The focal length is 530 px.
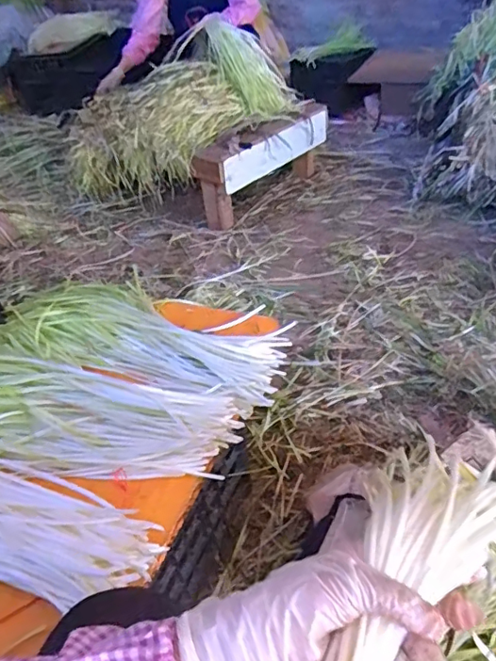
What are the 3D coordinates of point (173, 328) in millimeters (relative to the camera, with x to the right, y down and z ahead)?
(-111, -2, 796)

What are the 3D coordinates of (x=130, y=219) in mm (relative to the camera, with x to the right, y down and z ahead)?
(-398, -374, 1852)

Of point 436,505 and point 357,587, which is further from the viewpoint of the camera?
point 436,505

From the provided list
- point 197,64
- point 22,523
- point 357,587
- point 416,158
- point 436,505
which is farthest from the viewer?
point 416,158

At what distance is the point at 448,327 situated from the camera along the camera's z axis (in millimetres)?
1260

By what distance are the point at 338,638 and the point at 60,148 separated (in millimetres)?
2216

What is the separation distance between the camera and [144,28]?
227.6cm

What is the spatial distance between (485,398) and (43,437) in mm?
810

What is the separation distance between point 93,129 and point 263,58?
698 millimetres

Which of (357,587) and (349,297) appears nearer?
(357,587)

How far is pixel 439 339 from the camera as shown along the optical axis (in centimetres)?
121.9

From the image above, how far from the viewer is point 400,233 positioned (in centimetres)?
163.5

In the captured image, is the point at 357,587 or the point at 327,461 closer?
the point at 357,587

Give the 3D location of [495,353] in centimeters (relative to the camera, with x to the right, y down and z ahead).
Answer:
(54.8, 5.2, 115.4)

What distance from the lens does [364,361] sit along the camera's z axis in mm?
1182

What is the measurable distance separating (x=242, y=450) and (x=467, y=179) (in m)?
1.201

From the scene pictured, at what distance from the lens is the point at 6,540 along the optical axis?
515 millimetres

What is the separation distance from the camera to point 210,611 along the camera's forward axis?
30.8cm

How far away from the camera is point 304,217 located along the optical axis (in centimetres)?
182.8

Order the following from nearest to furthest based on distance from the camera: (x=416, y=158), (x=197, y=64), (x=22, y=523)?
(x=22, y=523)
(x=197, y=64)
(x=416, y=158)

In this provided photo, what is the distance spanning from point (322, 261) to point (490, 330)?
52.1cm

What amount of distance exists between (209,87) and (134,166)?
1.171ft

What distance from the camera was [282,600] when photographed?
297mm
